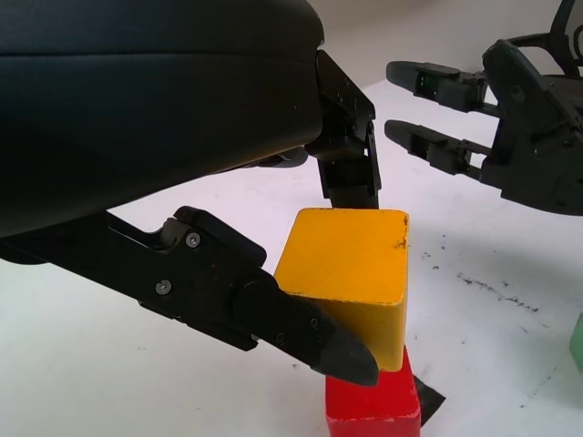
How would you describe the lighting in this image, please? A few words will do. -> Bright, with soft shadows
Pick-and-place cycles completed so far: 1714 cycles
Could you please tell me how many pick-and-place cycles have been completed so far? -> So far, 1714 cycles have been completed.
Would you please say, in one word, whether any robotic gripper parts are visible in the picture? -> Yes
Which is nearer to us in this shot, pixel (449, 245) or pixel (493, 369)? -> pixel (493, 369)
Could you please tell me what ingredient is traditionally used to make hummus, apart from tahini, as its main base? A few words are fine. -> Cooked, mashed chickpeas
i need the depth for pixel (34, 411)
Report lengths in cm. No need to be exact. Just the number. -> 23
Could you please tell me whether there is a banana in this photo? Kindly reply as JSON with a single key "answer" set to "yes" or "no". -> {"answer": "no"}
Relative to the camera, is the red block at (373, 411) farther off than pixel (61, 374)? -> no
